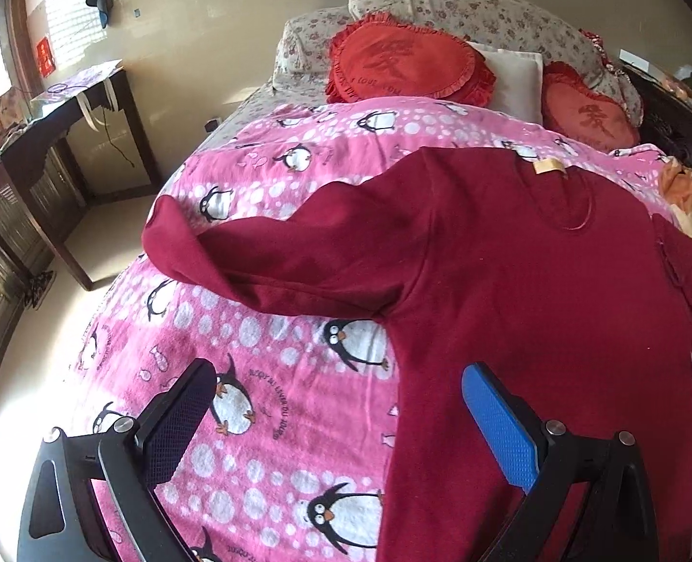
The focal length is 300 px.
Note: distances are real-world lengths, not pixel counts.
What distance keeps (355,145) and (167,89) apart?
1.386m

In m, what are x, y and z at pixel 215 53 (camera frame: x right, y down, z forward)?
(-0.562, -1.002, 0.928)

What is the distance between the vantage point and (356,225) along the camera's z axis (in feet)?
0.777

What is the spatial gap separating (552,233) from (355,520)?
11.95 inches

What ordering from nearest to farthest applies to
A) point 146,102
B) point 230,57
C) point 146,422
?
point 146,422 → point 230,57 → point 146,102

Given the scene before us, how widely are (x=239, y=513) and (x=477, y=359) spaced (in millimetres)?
201

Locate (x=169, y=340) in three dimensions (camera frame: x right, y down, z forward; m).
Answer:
(-0.144, 0.048, 0.209)

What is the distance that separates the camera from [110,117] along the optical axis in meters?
0.978

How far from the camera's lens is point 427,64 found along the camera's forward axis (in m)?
0.537

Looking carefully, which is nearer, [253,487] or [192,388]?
[192,388]

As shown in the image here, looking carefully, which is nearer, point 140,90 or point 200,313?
point 200,313

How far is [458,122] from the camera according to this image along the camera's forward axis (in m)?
0.328

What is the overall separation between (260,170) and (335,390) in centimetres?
26.4

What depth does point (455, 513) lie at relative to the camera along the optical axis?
136 millimetres

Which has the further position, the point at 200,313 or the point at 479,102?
the point at 479,102

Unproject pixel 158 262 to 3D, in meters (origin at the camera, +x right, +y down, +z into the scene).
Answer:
(-0.175, -0.018, 0.239)

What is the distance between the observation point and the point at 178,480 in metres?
0.151

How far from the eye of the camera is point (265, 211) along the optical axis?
0.298 m

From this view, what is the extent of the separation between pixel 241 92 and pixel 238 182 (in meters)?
1.109

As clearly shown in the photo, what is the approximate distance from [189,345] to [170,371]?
2.7 cm

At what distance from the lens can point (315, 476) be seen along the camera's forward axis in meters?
0.167

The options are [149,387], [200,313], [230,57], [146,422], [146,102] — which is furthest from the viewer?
[146,102]

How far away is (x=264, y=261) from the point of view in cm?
24.6
